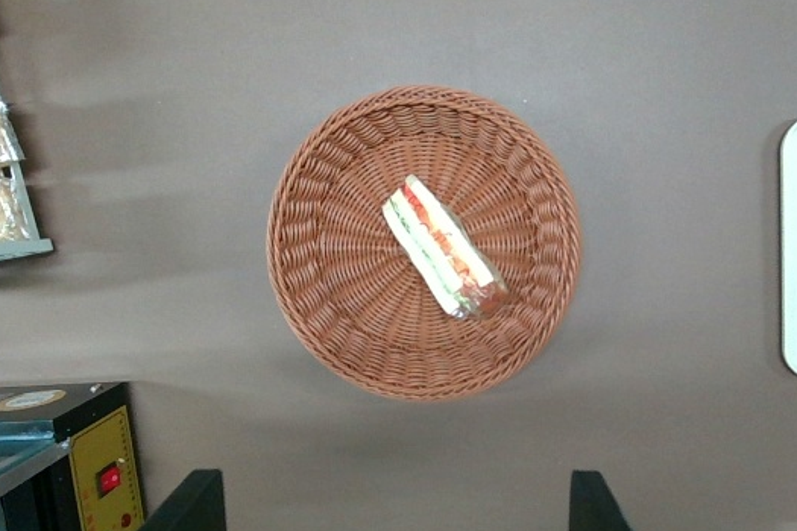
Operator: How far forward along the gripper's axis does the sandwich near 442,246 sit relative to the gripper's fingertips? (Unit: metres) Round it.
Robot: 0.36
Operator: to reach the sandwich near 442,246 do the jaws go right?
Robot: Yes.
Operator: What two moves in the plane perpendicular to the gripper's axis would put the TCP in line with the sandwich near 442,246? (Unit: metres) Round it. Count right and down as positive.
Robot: (0.01, -0.03)
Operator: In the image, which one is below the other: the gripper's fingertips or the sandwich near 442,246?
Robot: The gripper's fingertips.
